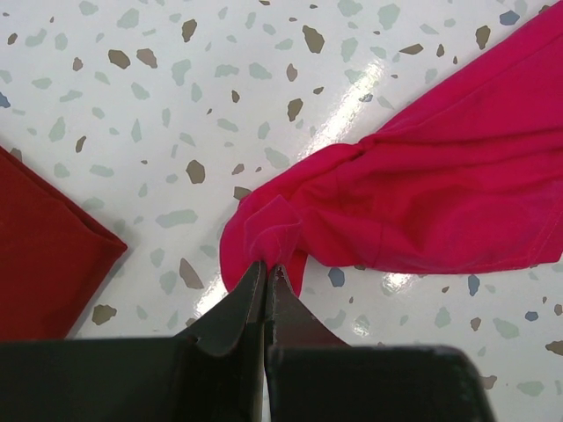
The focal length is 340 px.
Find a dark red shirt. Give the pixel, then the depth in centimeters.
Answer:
[44,255], 23.8 centimeters

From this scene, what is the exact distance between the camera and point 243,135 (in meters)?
0.27

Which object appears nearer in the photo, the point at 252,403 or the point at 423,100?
the point at 252,403

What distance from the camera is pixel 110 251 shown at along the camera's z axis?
24.3 cm

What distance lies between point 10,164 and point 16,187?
20mm

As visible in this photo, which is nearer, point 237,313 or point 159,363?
point 159,363

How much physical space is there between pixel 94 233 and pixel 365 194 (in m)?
0.19

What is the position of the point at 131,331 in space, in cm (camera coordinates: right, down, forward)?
(-12.0, 9.1, 26.1)

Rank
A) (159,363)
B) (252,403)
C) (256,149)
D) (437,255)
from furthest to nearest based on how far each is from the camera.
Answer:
(256,149), (437,255), (252,403), (159,363)

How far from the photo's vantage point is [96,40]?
27.4 cm

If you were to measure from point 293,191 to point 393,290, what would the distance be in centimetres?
10.8

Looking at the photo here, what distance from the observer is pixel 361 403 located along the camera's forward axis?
30 mm

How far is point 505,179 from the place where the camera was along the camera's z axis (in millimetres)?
254

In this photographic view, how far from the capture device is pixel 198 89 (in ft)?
0.89

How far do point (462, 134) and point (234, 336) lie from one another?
0.24 m

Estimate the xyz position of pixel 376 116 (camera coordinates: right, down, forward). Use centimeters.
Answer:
(7.0, -7.6, 26.7)

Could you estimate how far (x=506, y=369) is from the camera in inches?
10.02

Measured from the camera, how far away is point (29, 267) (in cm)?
23.8
